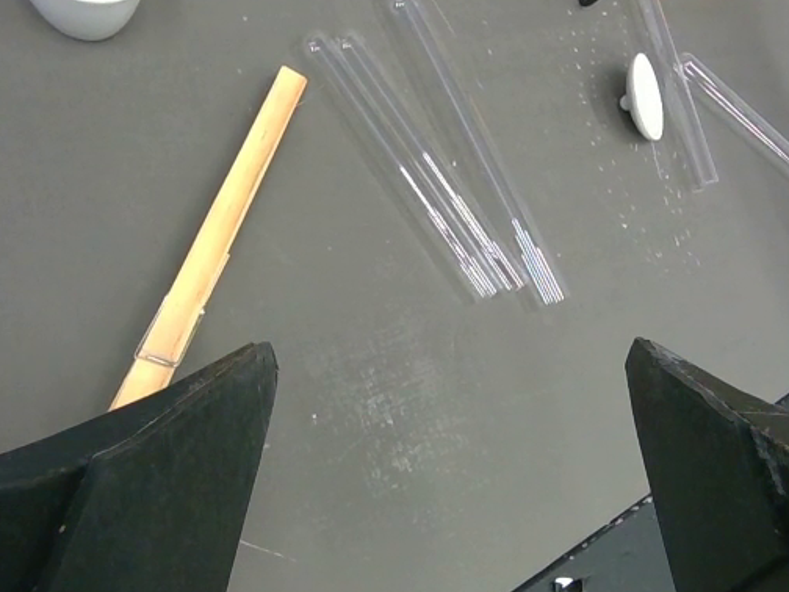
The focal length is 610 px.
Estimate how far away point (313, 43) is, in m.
0.289
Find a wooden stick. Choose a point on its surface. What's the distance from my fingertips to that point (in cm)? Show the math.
Where the fingertips would meet: at (448, 357), depth ≈ 14.9 cm
Wooden stick: at (174, 324), depth ≈ 21.5 cm
Forward = object depth - fingertip depth = 21.5 - 14.9 = 6.6 cm
Right of the fingertips ≈ -9.6 cm
Down from the fingertips ≈ -0.3 cm
Total distance = √(forward² + right² + down²) = √(6.6² + (-9.6)² + (-0.3)²) = 11.7 cm
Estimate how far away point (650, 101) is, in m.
0.372
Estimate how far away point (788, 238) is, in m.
0.426
